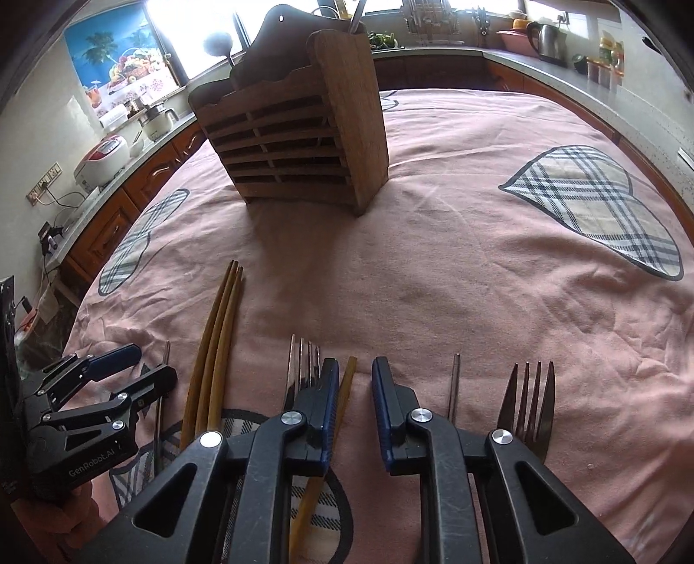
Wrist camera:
what is distance of the surface at (353, 318) to the camera
Give it in centimetres. Reply in plain English.
Relative to the camera, the surface at (353, 318) sits at a depth of 14.5 centimetres.
From the camera's point of view, how much farther is the surface at (456, 261) than the surface at (323, 453) in centimetres? Reply in plain English.
The camera's distance to the surface at (456, 261) is greater than its distance to the surface at (323, 453) by 8.5 centimetres.
Can you estimate how far the surface at (342, 351) is from the surface at (323, 453) in centimetres? Reply in plain English.
Between the surface at (323, 453) and the surface at (342, 351), the distance is 7.2 centimetres.
whats closer to the camera the surface at (128, 309) or the surface at (368, 330)
Reply in plain English.
Between the surface at (128, 309) and the surface at (368, 330), the one that comes first in depth is the surface at (368, 330).
